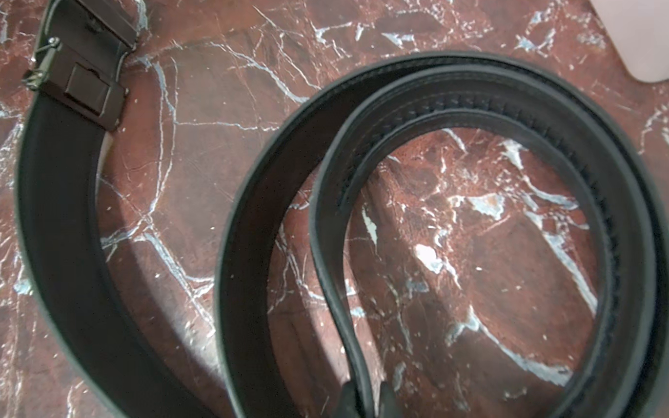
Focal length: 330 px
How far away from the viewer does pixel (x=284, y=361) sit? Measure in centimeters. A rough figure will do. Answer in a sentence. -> The z-distance from the camera to pixel (x=284, y=361) is 14 centimeters.
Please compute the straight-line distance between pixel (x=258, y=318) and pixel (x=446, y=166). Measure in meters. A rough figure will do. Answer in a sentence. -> The distance separating pixel (x=258, y=318) and pixel (x=446, y=166) is roughly 0.10 meters.
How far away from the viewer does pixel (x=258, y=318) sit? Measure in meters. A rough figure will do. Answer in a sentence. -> In this image, the depth of pixel (x=258, y=318) is roughly 0.14 meters.
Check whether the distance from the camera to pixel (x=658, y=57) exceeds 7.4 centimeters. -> yes
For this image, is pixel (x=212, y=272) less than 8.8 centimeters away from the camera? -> no
